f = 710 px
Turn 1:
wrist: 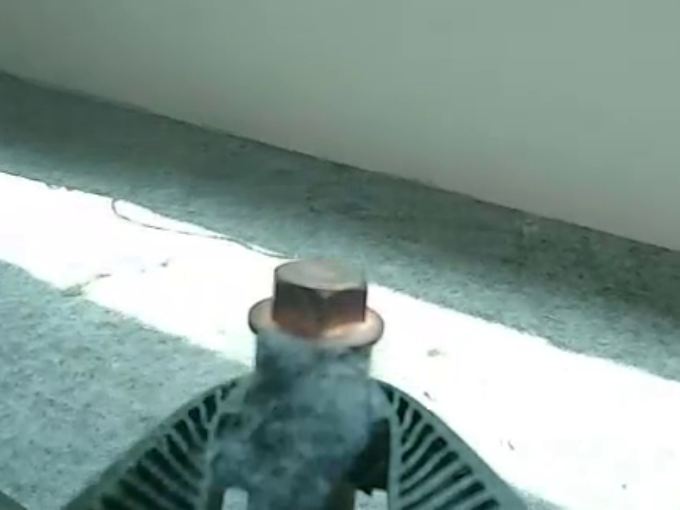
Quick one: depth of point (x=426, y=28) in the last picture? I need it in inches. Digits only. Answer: 18.0
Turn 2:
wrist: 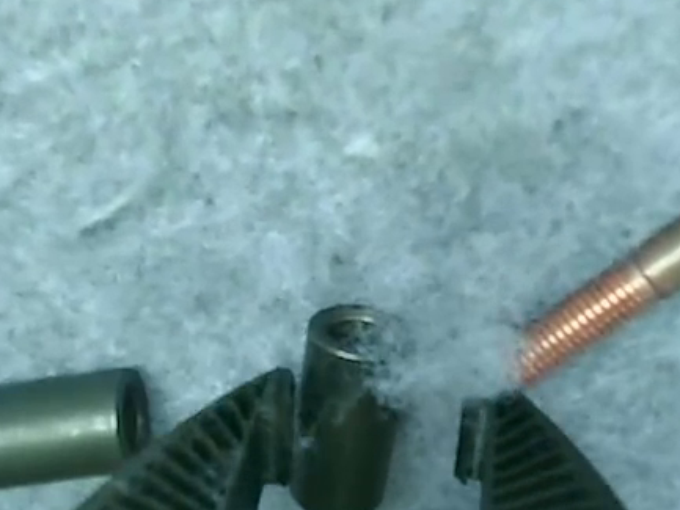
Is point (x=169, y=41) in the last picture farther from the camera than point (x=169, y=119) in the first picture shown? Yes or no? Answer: no
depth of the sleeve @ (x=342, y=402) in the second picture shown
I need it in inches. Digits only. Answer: 4.3
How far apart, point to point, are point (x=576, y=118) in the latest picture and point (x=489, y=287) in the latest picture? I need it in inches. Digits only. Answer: 1.2
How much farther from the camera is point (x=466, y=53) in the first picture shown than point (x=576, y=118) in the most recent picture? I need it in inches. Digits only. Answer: 13.5
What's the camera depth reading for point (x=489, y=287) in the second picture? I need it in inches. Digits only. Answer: 4.8
